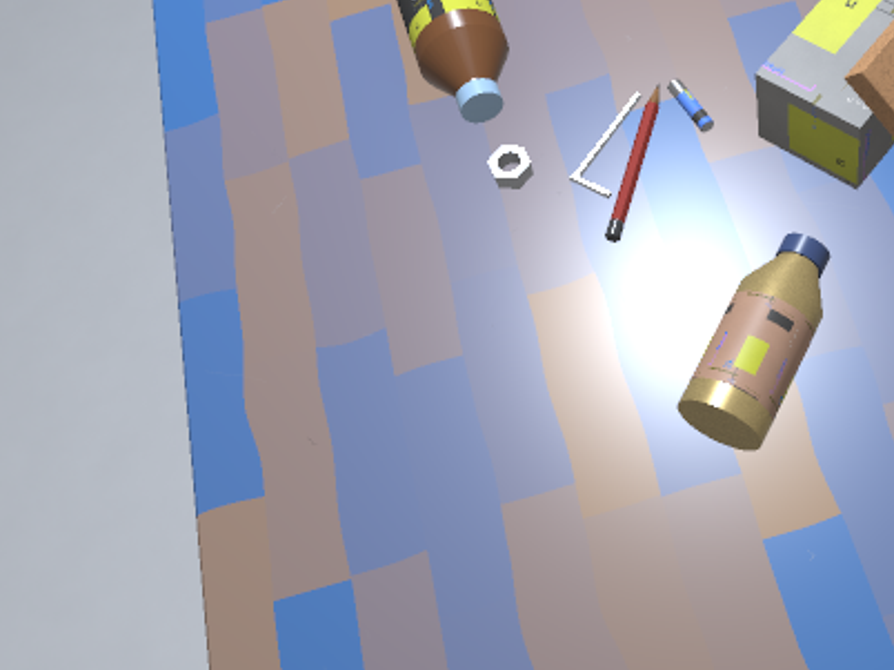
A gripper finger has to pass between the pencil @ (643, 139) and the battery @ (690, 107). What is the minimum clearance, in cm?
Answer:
Approximately 0.5 cm.
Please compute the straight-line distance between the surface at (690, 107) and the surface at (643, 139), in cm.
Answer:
Approximately 3.9 cm.
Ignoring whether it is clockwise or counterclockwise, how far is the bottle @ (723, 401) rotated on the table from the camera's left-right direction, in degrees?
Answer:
Approximately 59°.
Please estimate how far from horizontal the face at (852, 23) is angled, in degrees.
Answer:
Approximately 0°.
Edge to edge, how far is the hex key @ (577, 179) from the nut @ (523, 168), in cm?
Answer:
Approximately 2.7 cm.
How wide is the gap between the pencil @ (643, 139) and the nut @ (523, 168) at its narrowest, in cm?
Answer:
Approximately 6.3 cm.
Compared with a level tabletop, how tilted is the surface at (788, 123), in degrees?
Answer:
Approximately 90°.
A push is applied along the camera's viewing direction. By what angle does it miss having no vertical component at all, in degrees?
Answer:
Approximately 59°.
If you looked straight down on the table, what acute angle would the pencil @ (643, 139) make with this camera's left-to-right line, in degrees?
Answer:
Approximately 71°.
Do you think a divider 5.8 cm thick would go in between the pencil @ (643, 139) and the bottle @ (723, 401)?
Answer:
Yes.
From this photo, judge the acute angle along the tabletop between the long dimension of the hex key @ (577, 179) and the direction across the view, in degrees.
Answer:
Approximately 53°.
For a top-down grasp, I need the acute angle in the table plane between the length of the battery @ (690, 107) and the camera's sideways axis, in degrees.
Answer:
Approximately 64°.
